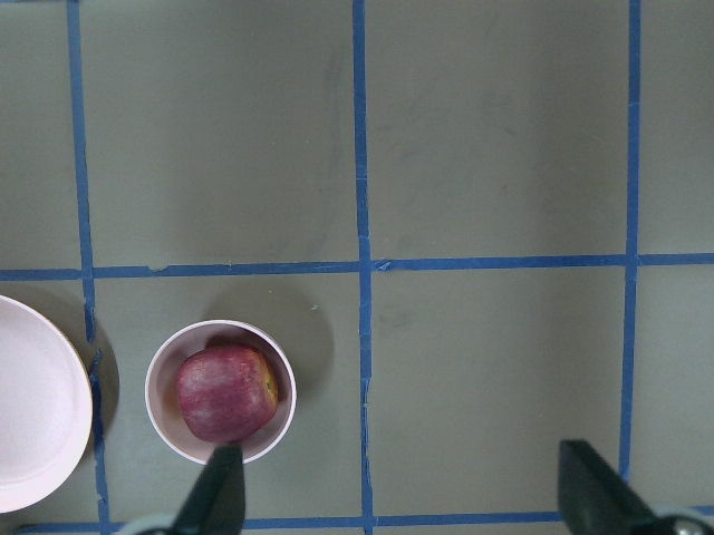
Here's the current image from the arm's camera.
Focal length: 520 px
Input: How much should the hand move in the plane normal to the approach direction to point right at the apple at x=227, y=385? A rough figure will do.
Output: Left by 5 inches, down by 2 inches.
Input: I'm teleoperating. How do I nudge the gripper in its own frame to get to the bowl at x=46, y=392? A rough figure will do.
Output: Left by 11 inches, down by 3 inches, forward by 11 inches.
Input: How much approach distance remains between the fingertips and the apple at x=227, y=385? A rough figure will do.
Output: Around 9 inches.
